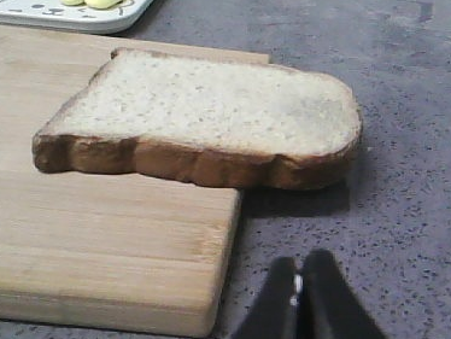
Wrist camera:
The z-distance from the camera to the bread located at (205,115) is 0.280 metres.
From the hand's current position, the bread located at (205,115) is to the left.
